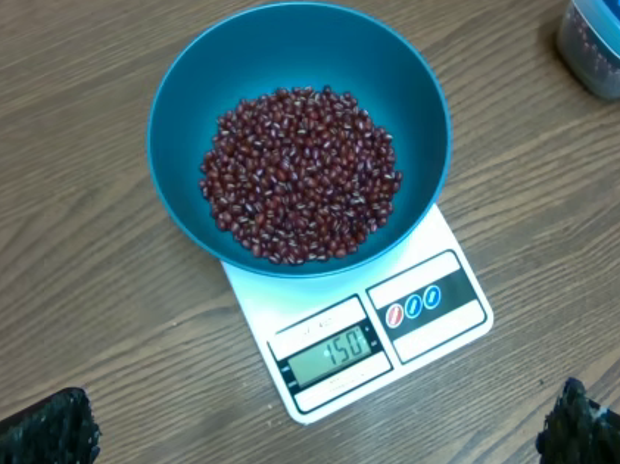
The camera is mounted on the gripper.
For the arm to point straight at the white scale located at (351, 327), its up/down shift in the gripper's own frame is 12 cm down.
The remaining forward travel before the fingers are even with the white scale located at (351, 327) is 19 cm.
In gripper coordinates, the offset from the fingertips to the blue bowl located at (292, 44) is 2 cm left, 5 cm up and 27 cm forward.
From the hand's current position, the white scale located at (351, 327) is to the right.
